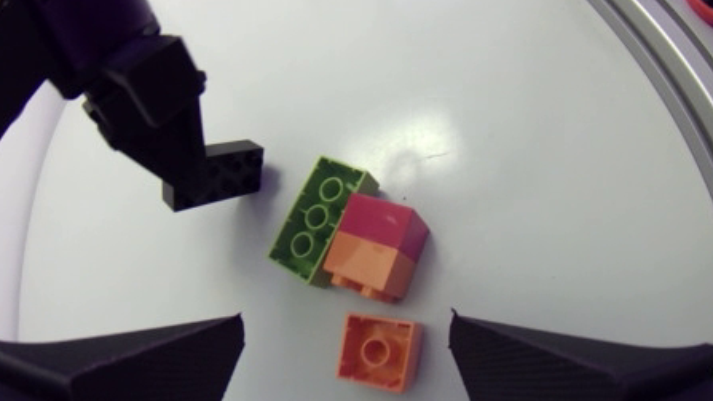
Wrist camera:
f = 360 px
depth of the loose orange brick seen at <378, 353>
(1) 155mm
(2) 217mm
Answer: 1
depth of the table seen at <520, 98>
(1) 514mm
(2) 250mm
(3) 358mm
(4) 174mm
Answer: 4
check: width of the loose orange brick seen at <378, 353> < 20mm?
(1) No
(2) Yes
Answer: 1
